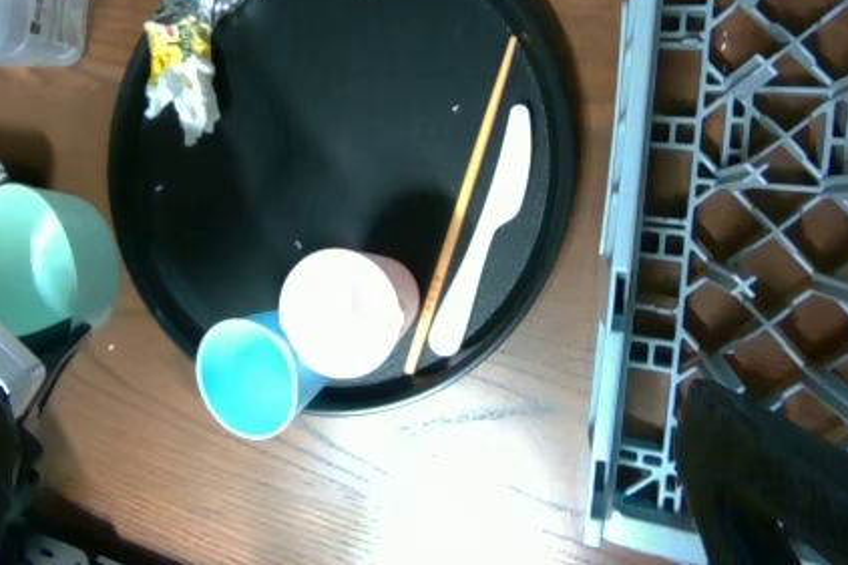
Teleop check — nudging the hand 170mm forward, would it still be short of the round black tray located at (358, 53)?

yes

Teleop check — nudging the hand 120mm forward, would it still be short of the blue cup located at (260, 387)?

yes

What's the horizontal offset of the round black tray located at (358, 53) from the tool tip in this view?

right: 7mm

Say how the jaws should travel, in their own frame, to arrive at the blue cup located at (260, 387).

left: 57mm, then down: 215mm, then forward: 263mm

